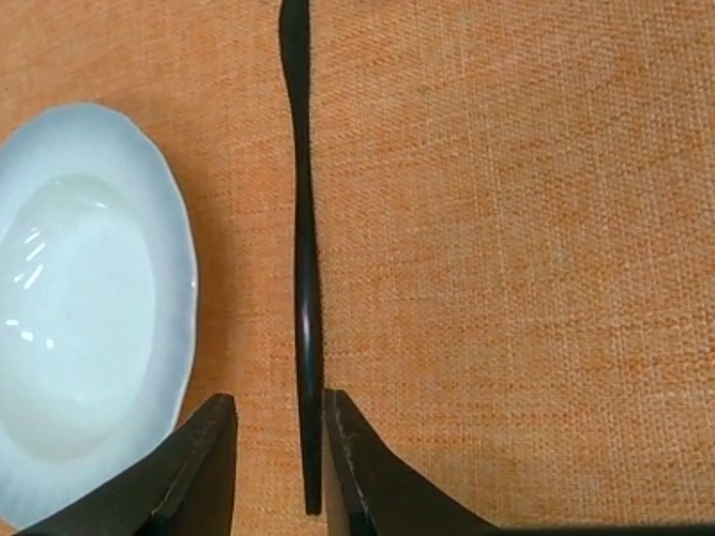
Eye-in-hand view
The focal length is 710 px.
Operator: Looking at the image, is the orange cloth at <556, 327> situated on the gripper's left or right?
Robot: Right
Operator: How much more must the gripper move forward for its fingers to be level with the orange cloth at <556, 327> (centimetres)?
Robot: 4.7 cm
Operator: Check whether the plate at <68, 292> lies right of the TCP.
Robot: No
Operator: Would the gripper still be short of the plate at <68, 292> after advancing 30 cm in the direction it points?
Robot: No
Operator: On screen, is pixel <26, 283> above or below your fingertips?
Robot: Above
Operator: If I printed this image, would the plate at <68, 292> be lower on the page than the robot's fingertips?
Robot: No
